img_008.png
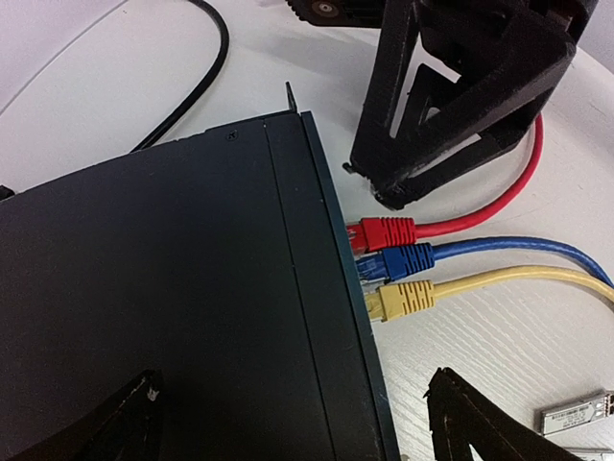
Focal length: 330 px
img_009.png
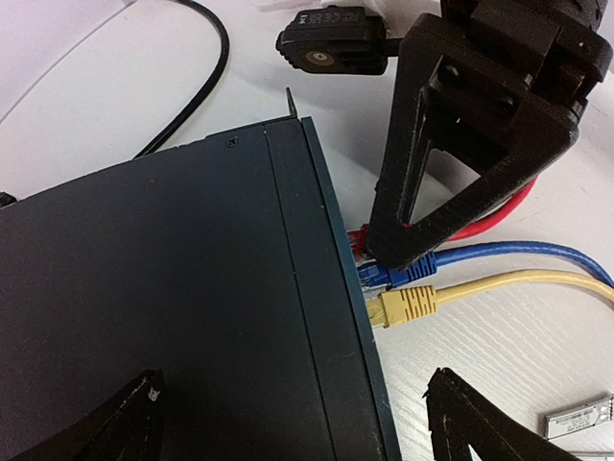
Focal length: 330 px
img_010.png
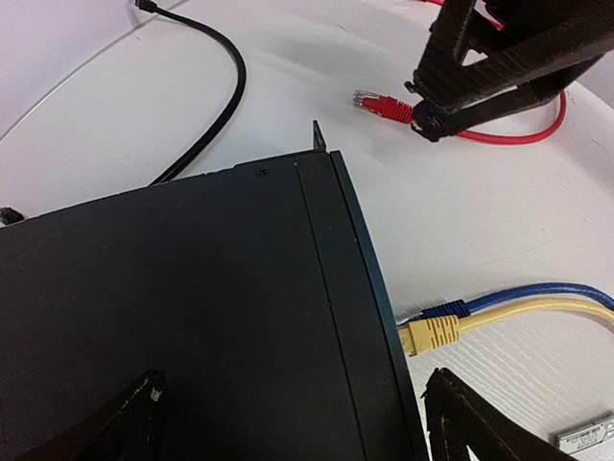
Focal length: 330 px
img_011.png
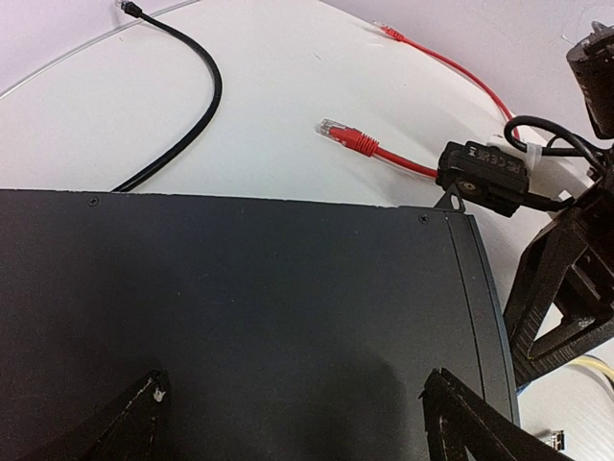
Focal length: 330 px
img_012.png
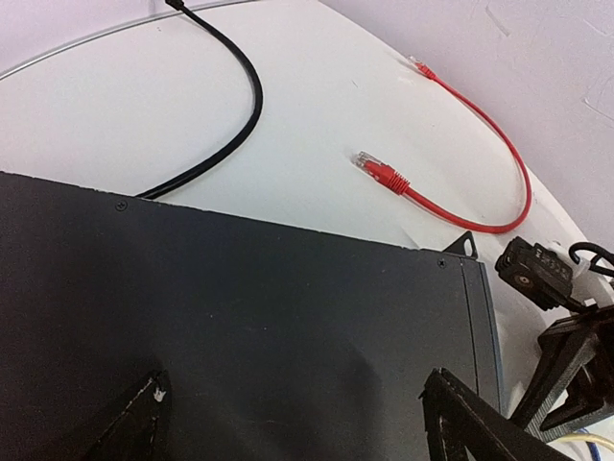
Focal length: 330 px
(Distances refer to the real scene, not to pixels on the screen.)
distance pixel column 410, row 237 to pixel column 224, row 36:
25.6 centimetres.
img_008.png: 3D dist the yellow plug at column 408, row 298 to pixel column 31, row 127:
30.6 centimetres.
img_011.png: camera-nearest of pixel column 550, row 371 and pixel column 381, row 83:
Pixel column 550, row 371.
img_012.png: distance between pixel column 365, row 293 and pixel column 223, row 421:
8.1 centimetres.
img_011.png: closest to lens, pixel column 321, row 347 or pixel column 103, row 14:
Pixel column 321, row 347.
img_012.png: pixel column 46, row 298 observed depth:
10.6 centimetres.
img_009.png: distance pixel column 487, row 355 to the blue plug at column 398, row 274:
7.0 centimetres.
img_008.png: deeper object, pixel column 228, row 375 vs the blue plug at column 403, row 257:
The blue plug at column 403, row 257.
